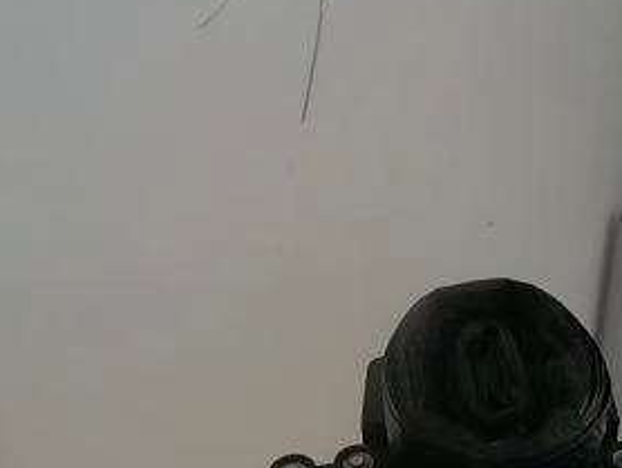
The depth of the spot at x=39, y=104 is 14 in.
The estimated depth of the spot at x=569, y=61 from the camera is 27 in.
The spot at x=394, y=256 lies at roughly 22 in from the camera.
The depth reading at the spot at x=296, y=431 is 22 in.
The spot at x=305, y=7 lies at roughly 18 in from the camera.
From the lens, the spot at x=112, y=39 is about 15 in away.
